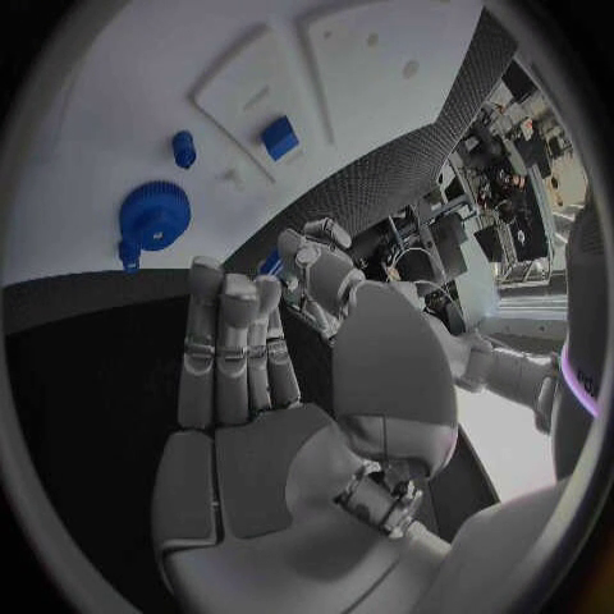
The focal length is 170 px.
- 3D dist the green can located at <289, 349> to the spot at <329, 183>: No green can in view
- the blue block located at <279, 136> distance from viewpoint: 92 mm
